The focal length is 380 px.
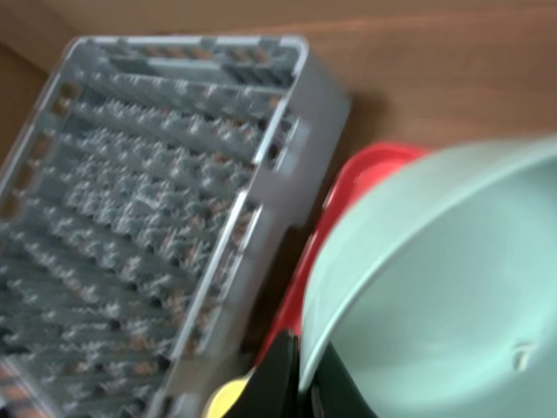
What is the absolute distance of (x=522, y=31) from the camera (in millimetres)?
353

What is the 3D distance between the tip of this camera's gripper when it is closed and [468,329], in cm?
9.5

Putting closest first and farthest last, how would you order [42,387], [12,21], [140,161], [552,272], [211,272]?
[552,272] → [211,272] → [42,387] → [140,161] → [12,21]

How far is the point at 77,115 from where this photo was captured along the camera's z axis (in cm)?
66.8

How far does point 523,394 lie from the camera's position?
5.56 inches

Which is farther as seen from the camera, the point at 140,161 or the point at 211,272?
the point at 140,161

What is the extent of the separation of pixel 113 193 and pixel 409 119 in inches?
17.43

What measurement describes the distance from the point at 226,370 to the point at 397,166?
0.873ft

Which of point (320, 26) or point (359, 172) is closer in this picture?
point (359, 172)

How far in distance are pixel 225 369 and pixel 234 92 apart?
307mm

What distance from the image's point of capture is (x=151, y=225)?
0.525 meters

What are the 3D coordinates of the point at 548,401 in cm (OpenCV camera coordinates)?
(10.3, 7.3, 13.7)

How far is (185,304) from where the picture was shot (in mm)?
462

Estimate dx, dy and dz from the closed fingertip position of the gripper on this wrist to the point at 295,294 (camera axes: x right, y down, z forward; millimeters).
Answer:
(12, 53, 293)

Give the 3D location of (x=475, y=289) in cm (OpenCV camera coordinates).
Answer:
(8.1, 3.3, 15.0)

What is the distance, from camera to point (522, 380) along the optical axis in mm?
143

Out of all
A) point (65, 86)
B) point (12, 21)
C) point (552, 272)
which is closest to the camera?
point (552, 272)

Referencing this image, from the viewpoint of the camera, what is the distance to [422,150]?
35.9 cm

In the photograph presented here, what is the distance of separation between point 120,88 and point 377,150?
0.448 meters

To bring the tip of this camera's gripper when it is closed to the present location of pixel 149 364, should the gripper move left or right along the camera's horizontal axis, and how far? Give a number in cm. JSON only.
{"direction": "left", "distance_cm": 15.7}

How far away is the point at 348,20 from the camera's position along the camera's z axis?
47.5 centimetres

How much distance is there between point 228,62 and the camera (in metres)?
0.460

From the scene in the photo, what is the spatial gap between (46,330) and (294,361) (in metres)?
0.573

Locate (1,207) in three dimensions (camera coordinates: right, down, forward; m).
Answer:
(-0.439, -0.003, 0.620)

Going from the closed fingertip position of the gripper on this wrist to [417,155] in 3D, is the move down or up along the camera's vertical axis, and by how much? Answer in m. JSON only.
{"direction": "up", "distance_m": 0.087}

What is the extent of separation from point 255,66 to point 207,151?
134mm

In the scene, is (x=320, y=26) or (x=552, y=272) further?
(x=320, y=26)
